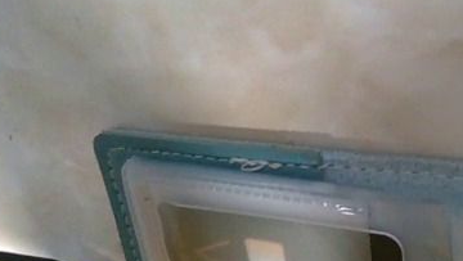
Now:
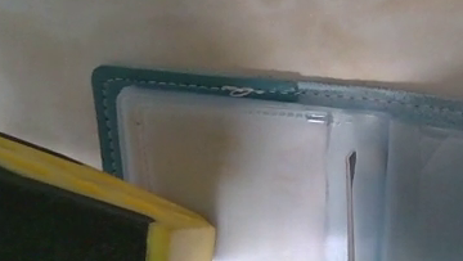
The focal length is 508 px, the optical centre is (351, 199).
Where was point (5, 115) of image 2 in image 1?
[24, 178]
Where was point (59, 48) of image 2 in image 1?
[63, 108]
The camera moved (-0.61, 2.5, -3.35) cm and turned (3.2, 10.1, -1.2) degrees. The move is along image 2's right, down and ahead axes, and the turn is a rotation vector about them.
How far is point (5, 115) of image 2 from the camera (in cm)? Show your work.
In image 1: (24, 178)
Lens distortion: too large to triangulate
Depth ≈ 15.1 cm
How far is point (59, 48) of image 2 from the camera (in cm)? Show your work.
In image 1: (63, 108)
Lens distortion: small
With the camera's turn undone = (63, 108) rotated by (-3.2, -10.1, 1.2) degrees = (-64, 120)
Shift in x = -64 - 59 = -123 px
Pixels from centre = -64 - 351 = -415 px
Depth = (focal length · move right - pixels from centre · move ahead) / shift = (508 · (-0.61) - (-415) · (-3.35)) / (-123) = (-309.88 - 1390.25) / (-123) = -1700.13 / (-123) = 13.8 cm
